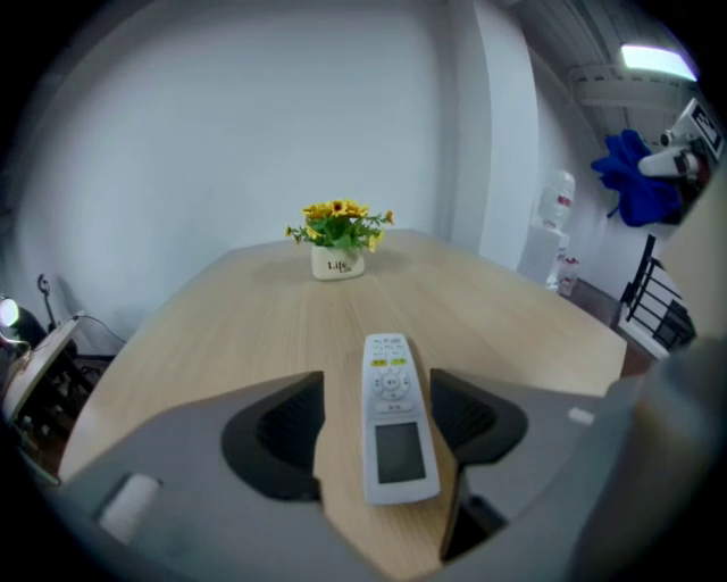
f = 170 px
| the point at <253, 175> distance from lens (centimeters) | 61.0 |
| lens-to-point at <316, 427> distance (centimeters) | 7.5 |
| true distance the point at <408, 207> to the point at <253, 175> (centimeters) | 78.4 |
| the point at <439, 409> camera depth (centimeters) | 7.6 |
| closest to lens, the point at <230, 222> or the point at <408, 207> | point at <230, 222> |
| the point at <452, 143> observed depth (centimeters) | 74.0 |
